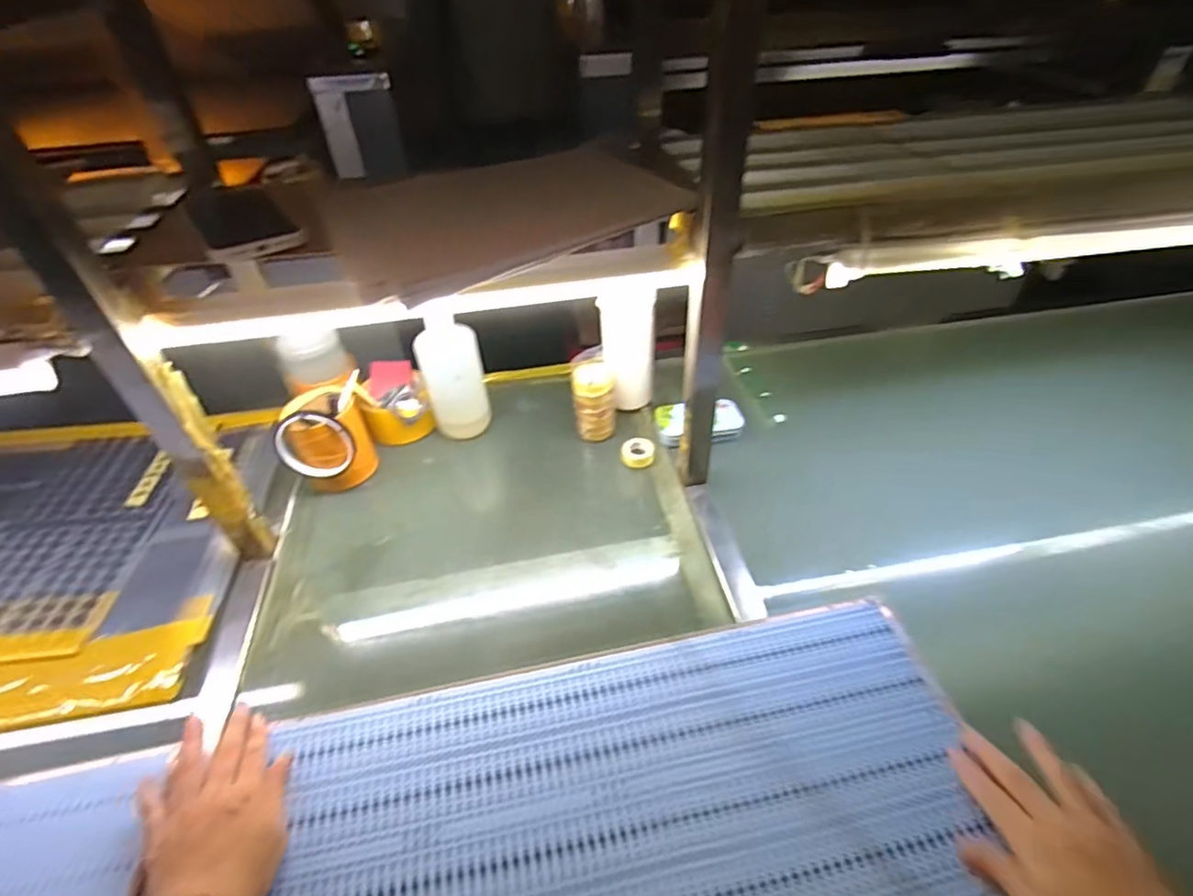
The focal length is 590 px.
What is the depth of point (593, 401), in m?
0.75
